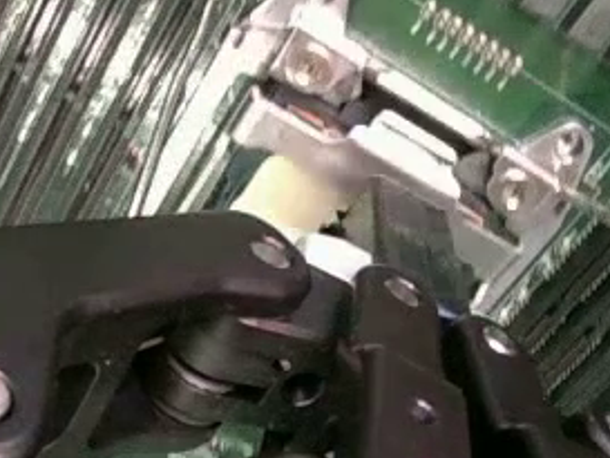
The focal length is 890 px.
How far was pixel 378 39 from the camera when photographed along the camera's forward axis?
0.530ft

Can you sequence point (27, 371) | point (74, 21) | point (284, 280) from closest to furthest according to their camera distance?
point (27, 371) → point (284, 280) → point (74, 21)

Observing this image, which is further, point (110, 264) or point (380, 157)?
point (380, 157)

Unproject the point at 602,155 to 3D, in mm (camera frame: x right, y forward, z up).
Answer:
(57, 172, 14)

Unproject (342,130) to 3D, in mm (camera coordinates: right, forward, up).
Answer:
(7, 164, 18)

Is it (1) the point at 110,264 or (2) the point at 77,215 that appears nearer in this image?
(1) the point at 110,264

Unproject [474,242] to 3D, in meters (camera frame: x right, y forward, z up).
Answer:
(0.032, 0.169, -0.003)

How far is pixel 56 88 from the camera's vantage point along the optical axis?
16.5 centimetres

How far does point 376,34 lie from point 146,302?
85 millimetres

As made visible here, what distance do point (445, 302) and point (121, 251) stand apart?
0.052m

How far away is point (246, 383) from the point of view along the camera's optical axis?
11.0 cm

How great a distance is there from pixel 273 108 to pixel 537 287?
0.069 m

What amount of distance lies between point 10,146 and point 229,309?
84 mm

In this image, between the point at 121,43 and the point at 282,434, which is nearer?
the point at 282,434

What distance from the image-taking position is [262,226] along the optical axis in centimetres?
11.9

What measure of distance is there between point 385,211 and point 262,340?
0.049m

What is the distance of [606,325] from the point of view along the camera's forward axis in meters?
0.188

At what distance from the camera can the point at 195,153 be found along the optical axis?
17.0cm

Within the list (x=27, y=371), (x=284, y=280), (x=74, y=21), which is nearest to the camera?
(x=27, y=371)

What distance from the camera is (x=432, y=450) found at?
85mm

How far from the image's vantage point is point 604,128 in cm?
16.9

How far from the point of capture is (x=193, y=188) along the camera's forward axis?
0.569 ft

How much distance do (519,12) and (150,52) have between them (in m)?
0.066
